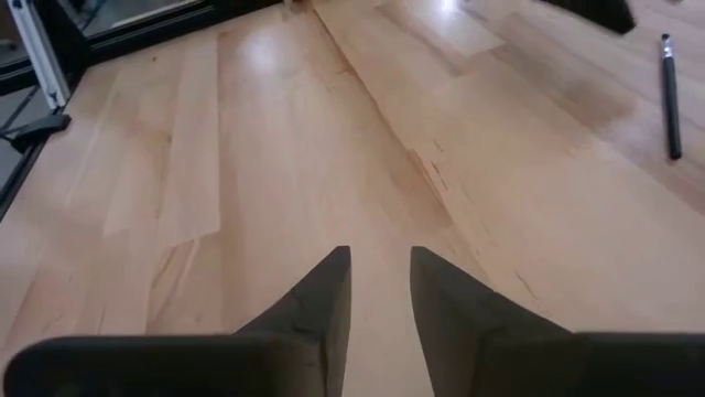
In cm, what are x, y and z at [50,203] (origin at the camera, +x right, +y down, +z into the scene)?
(-25.8, 0.2, 30.5)

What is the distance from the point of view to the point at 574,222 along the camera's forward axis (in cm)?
19.0

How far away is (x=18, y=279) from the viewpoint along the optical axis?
251 mm

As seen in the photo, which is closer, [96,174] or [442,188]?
[442,188]

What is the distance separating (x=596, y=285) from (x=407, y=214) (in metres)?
0.101

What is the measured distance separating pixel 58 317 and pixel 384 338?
0.204 m

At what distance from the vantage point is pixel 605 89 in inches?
9.99

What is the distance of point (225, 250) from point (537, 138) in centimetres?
21.7

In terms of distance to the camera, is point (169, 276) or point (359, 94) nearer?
point (169, 276)

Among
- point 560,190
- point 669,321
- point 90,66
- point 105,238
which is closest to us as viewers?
point 669,321

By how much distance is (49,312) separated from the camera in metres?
0.225

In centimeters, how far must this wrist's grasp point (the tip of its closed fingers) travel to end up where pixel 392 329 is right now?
7.8

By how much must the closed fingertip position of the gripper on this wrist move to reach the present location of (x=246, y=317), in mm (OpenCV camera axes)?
(-67, 45, 85)

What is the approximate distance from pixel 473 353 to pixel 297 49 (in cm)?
40.4

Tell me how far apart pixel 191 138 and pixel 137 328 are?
0.595 feet

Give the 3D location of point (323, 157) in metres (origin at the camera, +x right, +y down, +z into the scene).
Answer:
(-0.020, -0.033, 0.270)

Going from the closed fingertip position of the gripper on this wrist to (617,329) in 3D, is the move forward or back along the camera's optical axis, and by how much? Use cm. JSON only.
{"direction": "forward", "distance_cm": 4.3}

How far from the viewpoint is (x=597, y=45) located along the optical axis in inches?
11.45

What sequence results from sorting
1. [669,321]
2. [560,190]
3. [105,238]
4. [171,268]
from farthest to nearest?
[105,238], [171,268], [560,190], [669,321]

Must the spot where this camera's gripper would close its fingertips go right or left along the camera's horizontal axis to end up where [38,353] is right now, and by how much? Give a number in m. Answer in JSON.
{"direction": "left", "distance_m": 0.041}

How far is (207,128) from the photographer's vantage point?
33.2cm

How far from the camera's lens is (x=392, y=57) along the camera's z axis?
34.8cm

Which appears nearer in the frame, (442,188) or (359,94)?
(442,188)

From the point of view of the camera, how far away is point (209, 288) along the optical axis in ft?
0.693

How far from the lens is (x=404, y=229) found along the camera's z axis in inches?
8.28

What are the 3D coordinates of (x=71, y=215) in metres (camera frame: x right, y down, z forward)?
(-0.227, 0.012, 0.288)

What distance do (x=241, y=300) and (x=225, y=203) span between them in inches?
3.28
